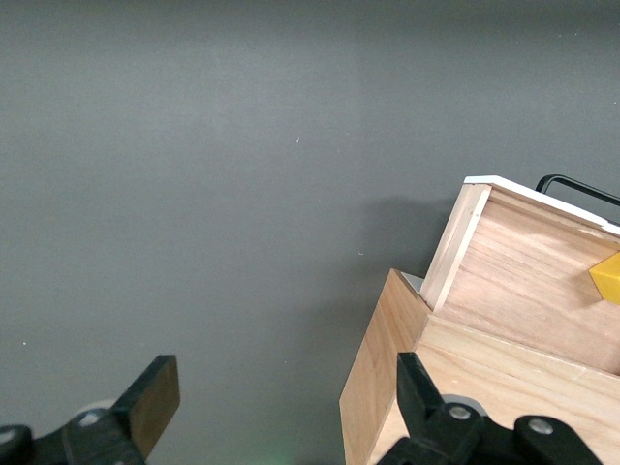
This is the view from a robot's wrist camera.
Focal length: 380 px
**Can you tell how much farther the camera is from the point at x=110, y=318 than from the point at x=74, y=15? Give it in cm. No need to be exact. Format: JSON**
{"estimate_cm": 9}

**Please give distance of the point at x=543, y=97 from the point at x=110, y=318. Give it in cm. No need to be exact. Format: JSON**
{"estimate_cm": 78}

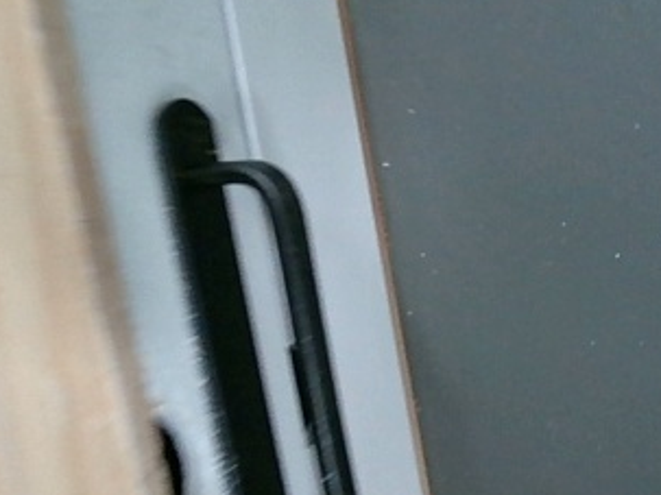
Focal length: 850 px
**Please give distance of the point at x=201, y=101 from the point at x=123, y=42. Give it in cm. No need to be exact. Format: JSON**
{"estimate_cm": 4}

